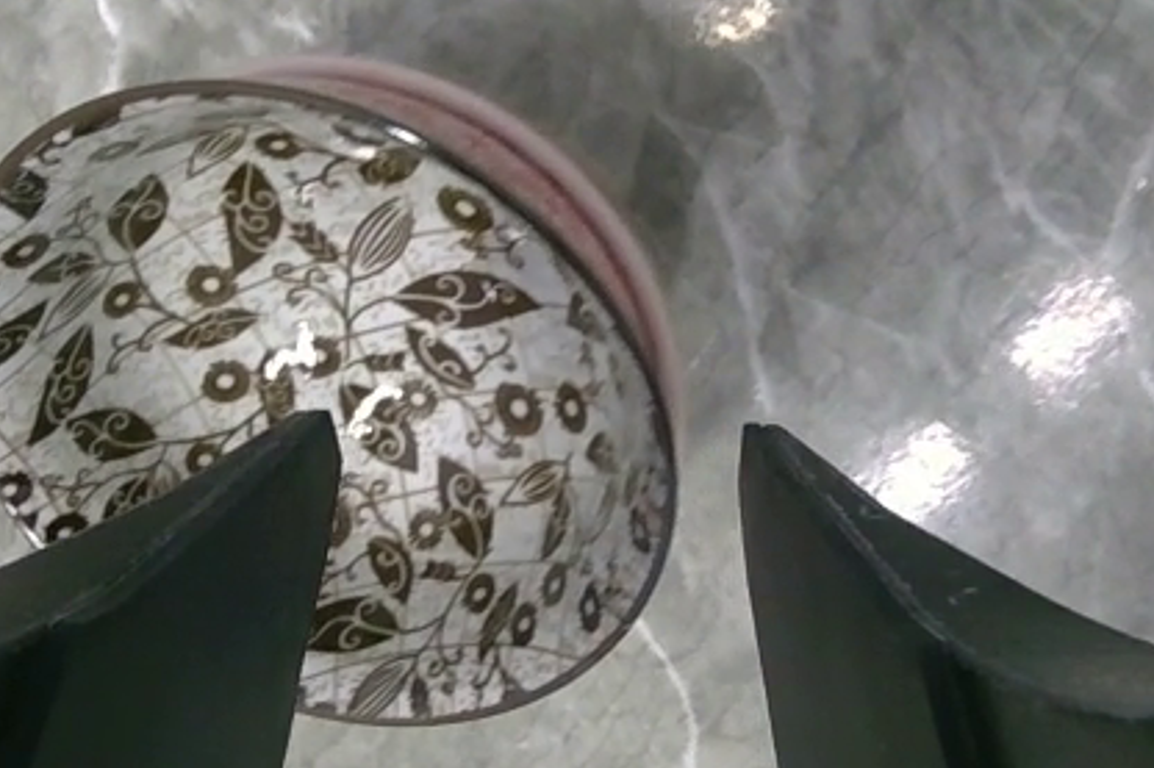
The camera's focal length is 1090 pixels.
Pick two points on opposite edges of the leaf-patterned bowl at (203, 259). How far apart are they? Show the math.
True span ≈ 11.1 cm
Opposite edges: (0, 165), (658, 572)
Span in pixels = √((658 - 0)² + (572 - 165)²) = 774 px
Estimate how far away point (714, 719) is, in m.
0.260
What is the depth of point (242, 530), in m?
0.110
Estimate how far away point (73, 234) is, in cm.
17.3
